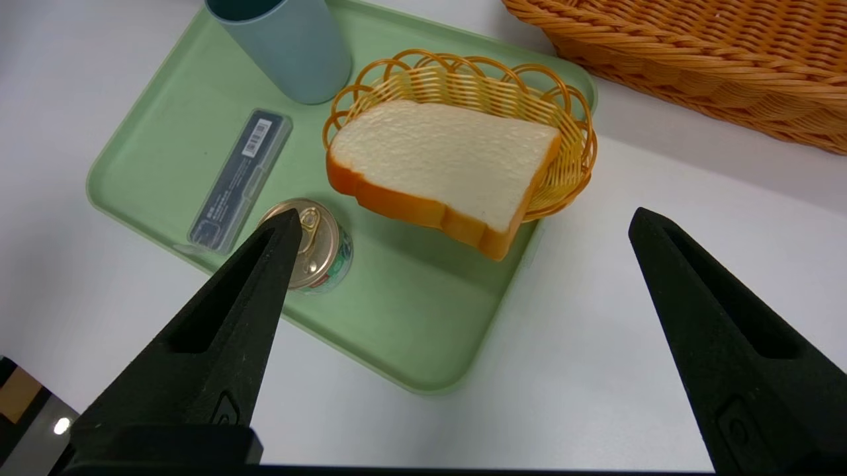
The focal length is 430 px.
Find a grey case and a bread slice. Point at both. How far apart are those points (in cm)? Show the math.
Grey case: pixel (239, 178), depth ≈ 34.6 cm
Bread slice: pixel (443, 158), depth ≈ 25.8 cm
Offset in the image plane ≈ 16.1 cm
Depth offset = 34.6 - 25.8 = 8.8 cm
Straight-line distance = sqrt(offset in the image plane^2 + depth offset^2) = sqrt(16.1^2 + 8.8^2) = 18.3 cm
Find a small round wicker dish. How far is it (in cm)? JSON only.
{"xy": [569, 125], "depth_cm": 27.9}
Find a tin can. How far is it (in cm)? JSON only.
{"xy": [321, 247], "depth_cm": 29.4}
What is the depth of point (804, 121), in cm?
26.0
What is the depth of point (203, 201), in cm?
34.7
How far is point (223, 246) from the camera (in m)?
0.34
